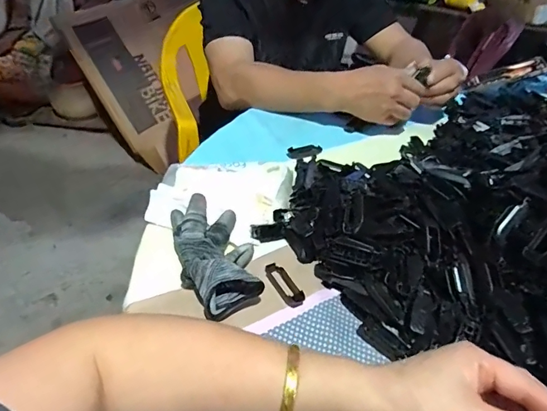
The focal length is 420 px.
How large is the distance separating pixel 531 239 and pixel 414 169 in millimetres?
149

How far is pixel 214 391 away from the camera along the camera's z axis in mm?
289

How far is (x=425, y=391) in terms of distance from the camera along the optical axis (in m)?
0.258

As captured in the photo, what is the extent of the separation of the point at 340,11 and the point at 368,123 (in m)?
0.483

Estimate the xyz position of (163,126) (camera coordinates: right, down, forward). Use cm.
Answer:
(-53.5, -38.4, 203.8)

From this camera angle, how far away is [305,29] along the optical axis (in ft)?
3.427

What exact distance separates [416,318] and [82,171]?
2394mm

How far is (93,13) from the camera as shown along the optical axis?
211.6cm

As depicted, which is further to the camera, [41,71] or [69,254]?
[41,71]

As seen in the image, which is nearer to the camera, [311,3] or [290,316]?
[290,316]

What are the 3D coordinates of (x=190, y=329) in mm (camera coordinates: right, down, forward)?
(-60, 89, 303)

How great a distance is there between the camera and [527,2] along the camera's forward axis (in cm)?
176.1

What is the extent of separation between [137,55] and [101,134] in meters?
0.565

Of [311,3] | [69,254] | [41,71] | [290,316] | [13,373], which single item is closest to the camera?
[13,373]

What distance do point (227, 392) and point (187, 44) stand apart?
1.330 m

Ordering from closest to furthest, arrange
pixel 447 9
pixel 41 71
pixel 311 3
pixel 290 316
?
pixel 290 316, pixel 311 3, pixel 447 9, pixel 41 71

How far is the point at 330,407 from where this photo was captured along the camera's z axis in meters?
0.274

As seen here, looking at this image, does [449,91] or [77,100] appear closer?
[449,91]

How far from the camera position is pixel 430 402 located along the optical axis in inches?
10.04

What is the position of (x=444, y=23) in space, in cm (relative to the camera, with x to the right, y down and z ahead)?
(78.1, -82.8, 190.9)

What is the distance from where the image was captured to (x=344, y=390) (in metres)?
0.273

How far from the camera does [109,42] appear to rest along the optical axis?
2120 millimetres

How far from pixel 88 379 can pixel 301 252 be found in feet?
0.825
